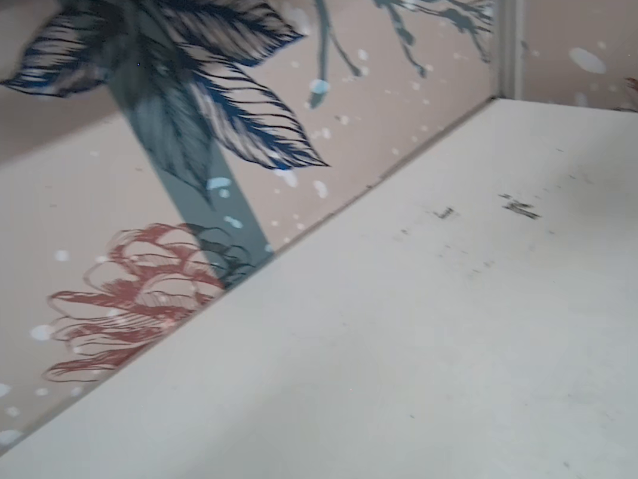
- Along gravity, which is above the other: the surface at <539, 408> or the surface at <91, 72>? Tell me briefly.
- The surface at <91, 72> is higher.
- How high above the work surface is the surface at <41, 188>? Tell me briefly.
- It's 18.2 centimeters up.
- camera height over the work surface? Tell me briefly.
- The camera is at 30.1 centimeters.
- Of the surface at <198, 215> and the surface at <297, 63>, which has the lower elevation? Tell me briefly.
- It's the surface at <198, 215>.
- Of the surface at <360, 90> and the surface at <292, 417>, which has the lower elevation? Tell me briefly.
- It's the surface at <292, 417>.
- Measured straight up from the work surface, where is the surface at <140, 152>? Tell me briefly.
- Its height is 17.1 centimeters.
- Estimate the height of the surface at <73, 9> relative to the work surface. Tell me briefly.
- Its height is 29.9 centimeters.
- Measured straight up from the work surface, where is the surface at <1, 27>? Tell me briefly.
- It's 30.3 centimeters up.
